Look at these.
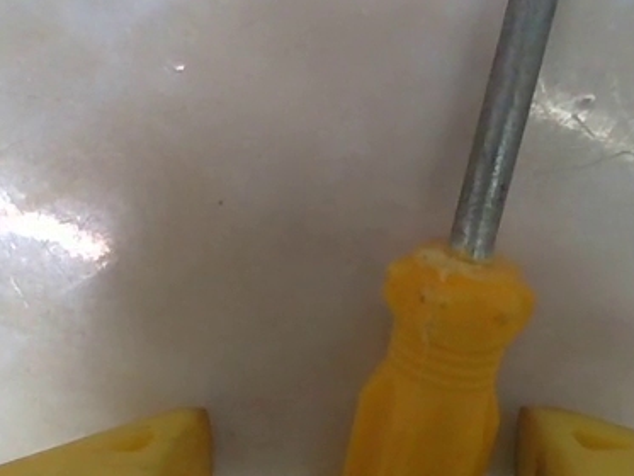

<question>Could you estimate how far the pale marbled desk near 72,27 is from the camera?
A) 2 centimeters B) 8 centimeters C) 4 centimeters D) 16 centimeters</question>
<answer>B) 8 centimeters</answer>
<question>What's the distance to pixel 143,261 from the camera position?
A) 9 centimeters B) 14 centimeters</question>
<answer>A) 9 centimeters</answer>
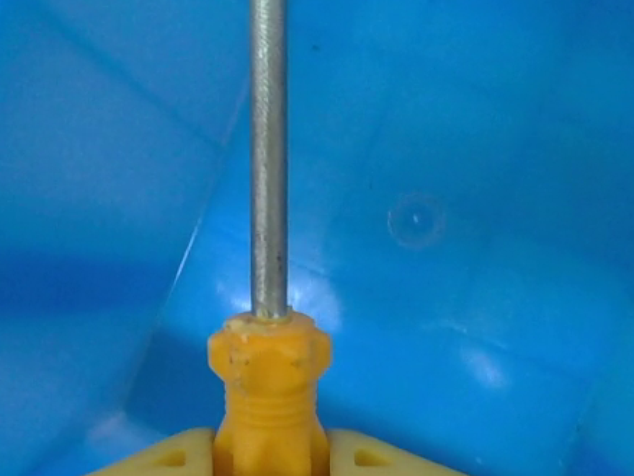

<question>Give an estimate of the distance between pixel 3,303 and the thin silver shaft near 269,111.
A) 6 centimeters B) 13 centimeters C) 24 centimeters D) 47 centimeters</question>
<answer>A) 6 centimeters</answer>
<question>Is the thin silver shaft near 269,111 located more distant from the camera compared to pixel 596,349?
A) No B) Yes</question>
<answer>A) No</answer>
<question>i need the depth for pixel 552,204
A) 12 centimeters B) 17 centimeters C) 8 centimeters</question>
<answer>B) 17 centimeters</answer>
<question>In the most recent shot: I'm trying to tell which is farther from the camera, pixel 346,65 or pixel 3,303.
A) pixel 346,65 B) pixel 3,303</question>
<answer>A) pixel 346,65</answer>
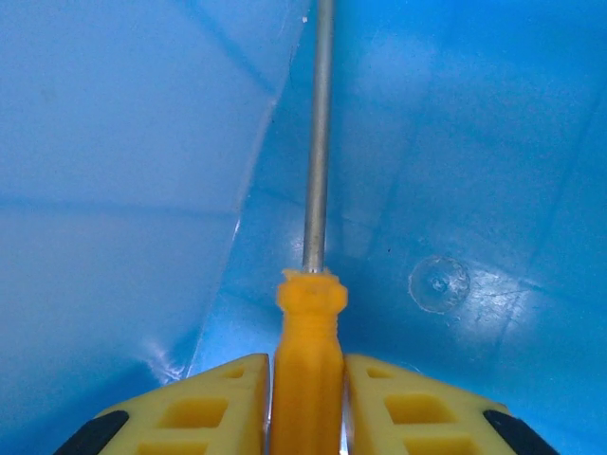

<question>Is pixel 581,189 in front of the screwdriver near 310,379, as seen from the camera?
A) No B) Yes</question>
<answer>A) No</answer>
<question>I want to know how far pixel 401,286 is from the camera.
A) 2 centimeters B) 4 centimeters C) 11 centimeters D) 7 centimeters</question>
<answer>C) 11 centimeters</answer>
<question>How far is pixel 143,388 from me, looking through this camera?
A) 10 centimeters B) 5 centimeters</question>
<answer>A) 10 centimeters</answer>
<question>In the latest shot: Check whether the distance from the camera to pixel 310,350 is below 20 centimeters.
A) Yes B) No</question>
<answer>A) Yes</answer>
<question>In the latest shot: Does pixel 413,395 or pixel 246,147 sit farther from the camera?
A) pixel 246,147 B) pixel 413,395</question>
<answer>A) pixel 246,147</answer>
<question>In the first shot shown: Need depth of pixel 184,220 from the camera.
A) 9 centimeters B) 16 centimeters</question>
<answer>A) 9 centimeters</answer>
